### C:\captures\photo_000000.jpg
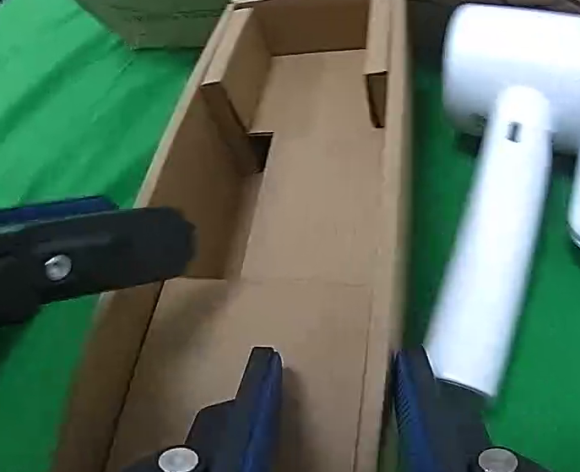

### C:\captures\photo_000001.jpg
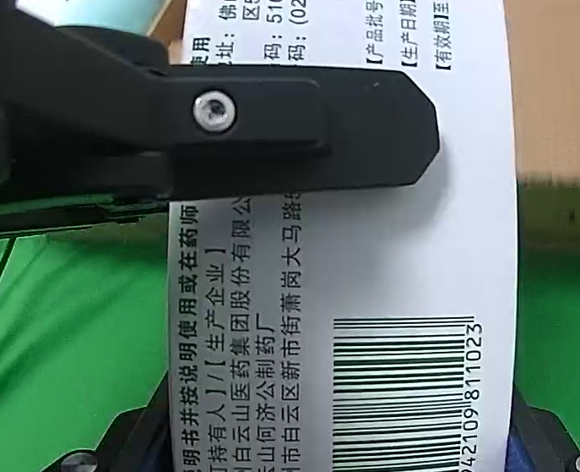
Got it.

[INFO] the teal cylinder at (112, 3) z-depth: 35.3cm
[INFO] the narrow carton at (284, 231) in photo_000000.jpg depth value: 17.6cm
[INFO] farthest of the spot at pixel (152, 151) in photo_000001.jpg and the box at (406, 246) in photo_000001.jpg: the box at (406, 246) in photo_000001.jpg
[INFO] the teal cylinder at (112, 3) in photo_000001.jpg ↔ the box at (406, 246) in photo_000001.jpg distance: 35.4cm
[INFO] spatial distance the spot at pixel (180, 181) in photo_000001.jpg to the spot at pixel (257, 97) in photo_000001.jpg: 1.6cm
